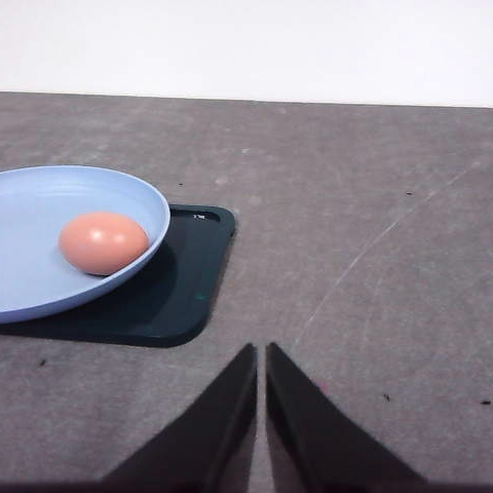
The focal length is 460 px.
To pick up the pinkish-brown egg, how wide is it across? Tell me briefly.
Somewhere near 49 mm.
